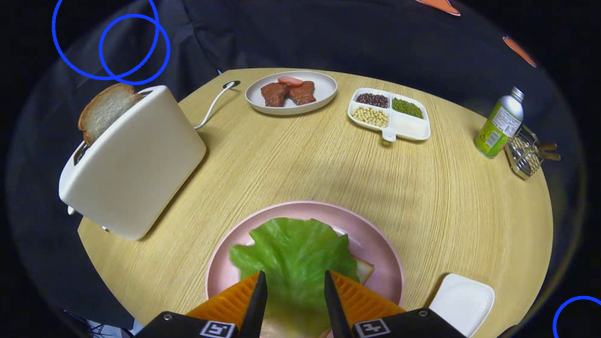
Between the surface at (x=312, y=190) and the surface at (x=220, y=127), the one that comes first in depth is the surface at (x=312, y=190).
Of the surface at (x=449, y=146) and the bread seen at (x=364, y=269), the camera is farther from the surface at (x=449, y=146).
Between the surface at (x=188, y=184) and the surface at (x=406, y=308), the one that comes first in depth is the surface at (x=406, y=308).
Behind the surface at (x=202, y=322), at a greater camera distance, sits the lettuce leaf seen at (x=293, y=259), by 4 inches.
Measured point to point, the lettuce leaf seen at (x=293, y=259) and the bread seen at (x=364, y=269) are 3 inches apart.
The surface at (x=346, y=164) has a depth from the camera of 11 inches.
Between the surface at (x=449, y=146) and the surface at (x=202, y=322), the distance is 17 inches.
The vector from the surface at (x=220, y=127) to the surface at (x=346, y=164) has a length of 11 inches.
